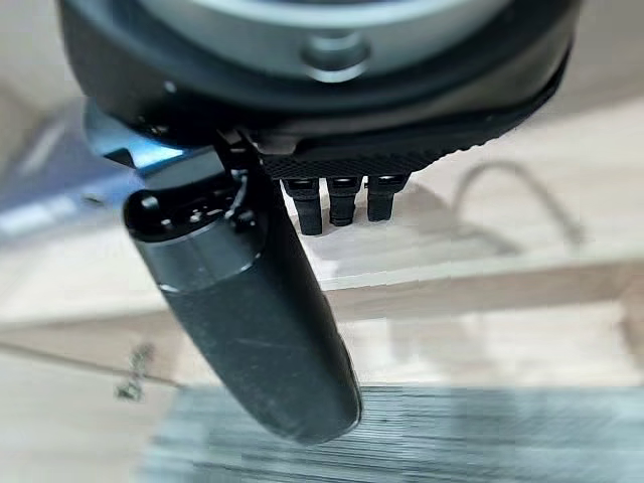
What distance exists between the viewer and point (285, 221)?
6.8 centimetres

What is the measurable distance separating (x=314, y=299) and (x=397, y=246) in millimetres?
88

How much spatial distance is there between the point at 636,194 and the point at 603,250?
28mm

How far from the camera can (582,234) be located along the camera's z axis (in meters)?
0.124

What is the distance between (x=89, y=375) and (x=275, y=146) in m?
0.582

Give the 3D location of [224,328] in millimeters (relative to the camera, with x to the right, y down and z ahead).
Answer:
(-21, 17, 65)

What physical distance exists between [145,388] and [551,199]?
659 millimetres

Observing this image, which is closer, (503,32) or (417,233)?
(503,32)

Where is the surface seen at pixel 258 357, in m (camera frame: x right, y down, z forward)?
(-0.015, 0.025, 0.071)

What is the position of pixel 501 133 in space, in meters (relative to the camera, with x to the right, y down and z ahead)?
(0.036, -0.024, 0.061)

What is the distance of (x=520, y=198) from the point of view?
140 mm

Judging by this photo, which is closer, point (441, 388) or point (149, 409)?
point (441, 388)

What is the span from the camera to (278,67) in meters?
0.044

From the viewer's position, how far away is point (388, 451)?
1.544ft

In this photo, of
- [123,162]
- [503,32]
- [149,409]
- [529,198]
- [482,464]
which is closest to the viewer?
[503,32]

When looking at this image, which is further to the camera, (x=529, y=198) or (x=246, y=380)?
(x=529, y=198)

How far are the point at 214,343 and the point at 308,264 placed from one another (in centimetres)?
2.8

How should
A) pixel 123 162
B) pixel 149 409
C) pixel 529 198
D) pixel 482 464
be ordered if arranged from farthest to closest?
pixel 149 409, pixel 482 464, pixel 529 198, pixel 123 162

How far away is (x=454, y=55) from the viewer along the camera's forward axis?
4.2cm

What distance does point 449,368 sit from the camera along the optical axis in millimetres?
458

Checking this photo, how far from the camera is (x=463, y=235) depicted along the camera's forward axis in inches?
5.61

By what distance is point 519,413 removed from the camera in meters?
0.432

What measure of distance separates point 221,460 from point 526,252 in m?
0.650
